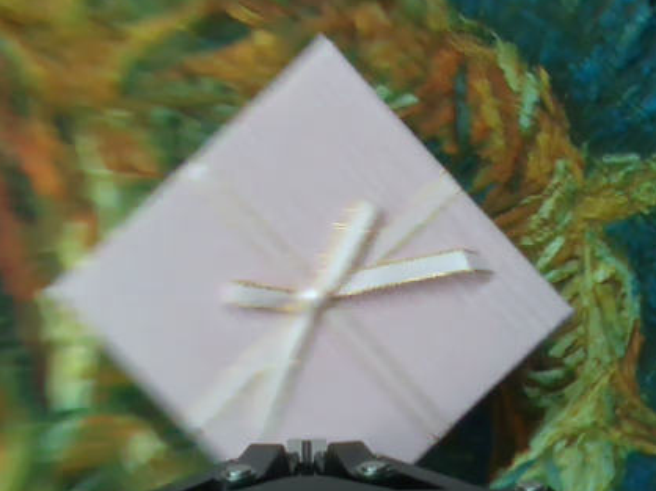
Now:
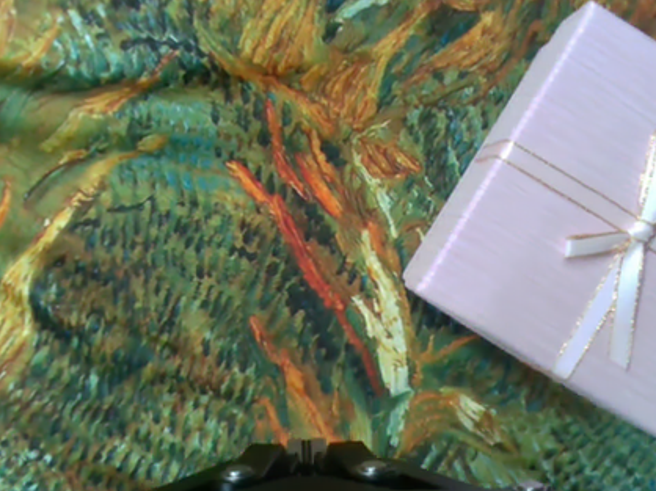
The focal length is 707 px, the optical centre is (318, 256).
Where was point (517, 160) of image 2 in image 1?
[205, 185]
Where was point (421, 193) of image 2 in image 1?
hidden
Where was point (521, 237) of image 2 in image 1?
[187, 268]
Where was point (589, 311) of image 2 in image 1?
[238, 367]
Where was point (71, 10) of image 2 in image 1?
out of view
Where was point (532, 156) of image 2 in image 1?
[223, 185]
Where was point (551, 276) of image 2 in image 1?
[208, 319]
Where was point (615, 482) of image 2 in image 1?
out of view
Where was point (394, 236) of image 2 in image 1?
hidden
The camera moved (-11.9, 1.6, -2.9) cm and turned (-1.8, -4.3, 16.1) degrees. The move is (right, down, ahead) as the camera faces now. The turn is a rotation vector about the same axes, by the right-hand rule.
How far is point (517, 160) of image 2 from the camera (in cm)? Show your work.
In image 1: (205, 185)
Lens distortion: small
Without the rotation = (205, 185) rotated by (1.8, 4.3, -16.1) degrees = (240, 190)
Parallax in x = 240 - 517 = -277 px
Pixels from centre = 240 - 318 = -78 px
Depth = (focal length · move right - pixels from centre · move ahead) / parallax = (707 · (-11.9) - (-78) · (-2.9)) / (-277) = (-8413.3 - 226.2) / (-277) = -8639.5 / (-277) = 31.2 cm
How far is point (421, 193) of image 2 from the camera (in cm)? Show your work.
In image 1: hidden, so can't triangulate
Depth ≈ 38.5 cm
